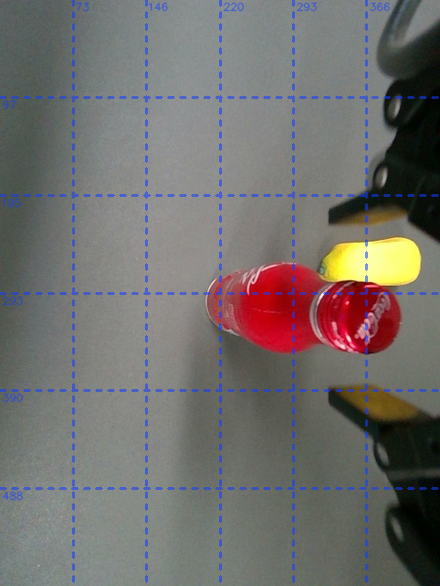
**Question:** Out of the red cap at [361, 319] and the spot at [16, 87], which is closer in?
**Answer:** red cap at [361, 319]

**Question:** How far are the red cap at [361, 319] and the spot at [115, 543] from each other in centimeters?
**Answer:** 26.4

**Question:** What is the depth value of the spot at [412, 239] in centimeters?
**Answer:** 33.3

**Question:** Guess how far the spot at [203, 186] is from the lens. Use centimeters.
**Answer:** 28.6

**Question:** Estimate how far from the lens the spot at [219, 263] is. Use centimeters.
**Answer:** 28.7

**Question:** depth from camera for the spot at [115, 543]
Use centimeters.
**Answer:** 26.4

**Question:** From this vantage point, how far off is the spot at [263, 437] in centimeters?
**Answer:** 29.2

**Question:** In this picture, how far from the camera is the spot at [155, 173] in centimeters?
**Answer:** 27.7

